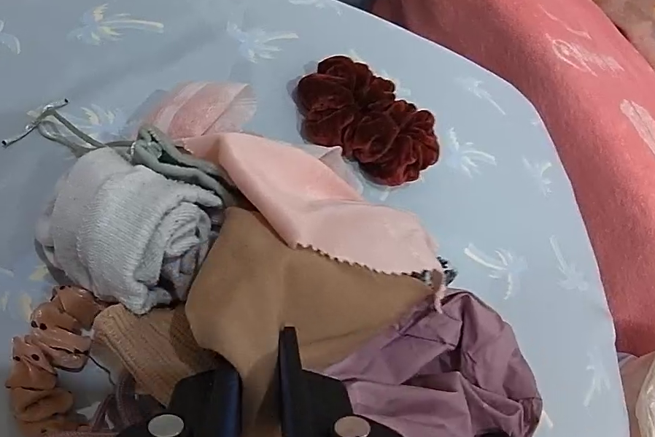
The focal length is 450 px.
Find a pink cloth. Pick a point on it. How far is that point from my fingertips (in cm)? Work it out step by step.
Where the fingertips would meet: at (263, 343), depth ≈ 13.1 cm
Pink cloth: at (314, 195), depth ≈ 14.8 cm
Forward = object depth - fingertip depth = 14.8 - 13.1 = 1.7 cm
Right of the fingertips ≈ 1.7 cm
Down from the fingertips ≈ -4.5 cm
Distance = sqrt(forward^2 + right^2 + down^2) = sqrt(1.7^2 + 1.7^2 + (-4.5)^2) = 5.1 cm
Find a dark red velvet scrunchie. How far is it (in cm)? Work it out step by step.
Location: (368, 122)
Opposite edges: (299, 80), (434, 162)
Size in the image = sqrt((434 - 299)^2 + (162 - 80)^2) = 158 px
Physical size ≈ 9.1 cm
Depth = focal length * physical size / size in the image = 450 * 9.1 / 158 = 25.9 cm
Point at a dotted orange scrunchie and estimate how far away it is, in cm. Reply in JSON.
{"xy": [47, 362], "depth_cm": 13.6}
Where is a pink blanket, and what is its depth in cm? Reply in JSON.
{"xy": [583, 100], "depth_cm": 38.6}
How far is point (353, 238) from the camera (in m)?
0.141
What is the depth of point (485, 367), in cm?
15.7
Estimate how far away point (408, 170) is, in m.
0.241
